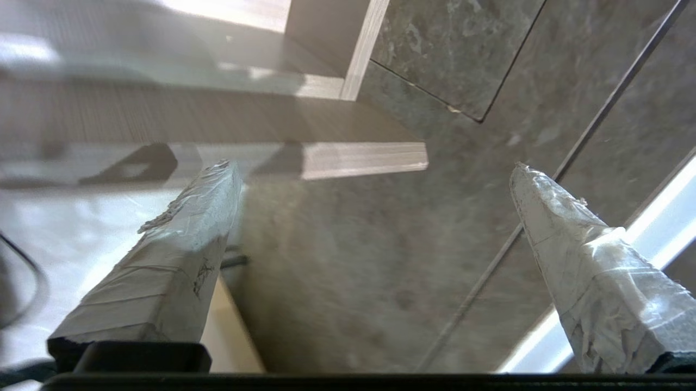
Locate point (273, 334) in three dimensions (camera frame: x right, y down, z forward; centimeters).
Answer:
(-16.3, 29.9, 75.5)

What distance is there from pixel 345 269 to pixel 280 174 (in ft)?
1.085

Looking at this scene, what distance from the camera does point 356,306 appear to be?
51.7cm

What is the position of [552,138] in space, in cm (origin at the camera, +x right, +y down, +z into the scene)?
(16.6, -4.8, 28.6)

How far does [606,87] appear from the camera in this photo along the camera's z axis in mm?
255

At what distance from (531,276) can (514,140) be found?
12.2 cm

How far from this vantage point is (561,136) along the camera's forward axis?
281 millimetres

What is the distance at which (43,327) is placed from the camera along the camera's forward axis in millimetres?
713

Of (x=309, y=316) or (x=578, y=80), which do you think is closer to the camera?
(x=578, y=80)

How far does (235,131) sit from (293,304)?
1.691 feet

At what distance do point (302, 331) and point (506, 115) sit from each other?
52.5cm

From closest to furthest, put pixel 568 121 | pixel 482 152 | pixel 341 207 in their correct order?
1. pixel 568 121
2. pixel 482 152
3. pixel 341 207

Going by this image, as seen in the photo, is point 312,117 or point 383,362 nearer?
point 312,117

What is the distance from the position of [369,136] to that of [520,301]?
0.206m

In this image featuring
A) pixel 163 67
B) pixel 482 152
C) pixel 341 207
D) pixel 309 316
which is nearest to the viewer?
pixel 163 67

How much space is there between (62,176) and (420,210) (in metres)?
0.325

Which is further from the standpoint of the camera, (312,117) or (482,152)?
(482,152)

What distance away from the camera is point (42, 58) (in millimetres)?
197

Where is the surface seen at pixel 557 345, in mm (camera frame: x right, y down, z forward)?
(201, 145, 336)

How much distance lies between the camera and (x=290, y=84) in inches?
10.98

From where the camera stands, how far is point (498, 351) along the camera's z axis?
0.343 metres

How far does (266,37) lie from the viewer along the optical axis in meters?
0.336

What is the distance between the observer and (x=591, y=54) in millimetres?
260
